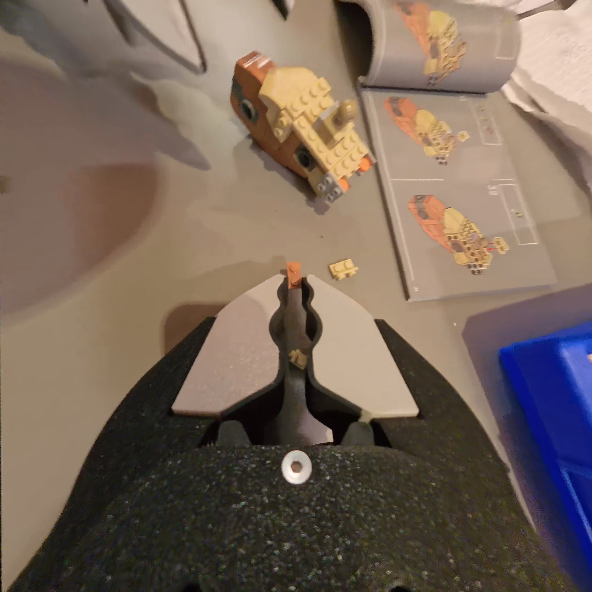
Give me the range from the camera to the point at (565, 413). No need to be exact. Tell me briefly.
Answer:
Estimated at 12 cm.
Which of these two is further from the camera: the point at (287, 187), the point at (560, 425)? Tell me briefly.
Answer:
The point at (287, 187), by depth.
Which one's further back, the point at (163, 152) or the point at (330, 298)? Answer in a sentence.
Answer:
That's the point at (163, 152).
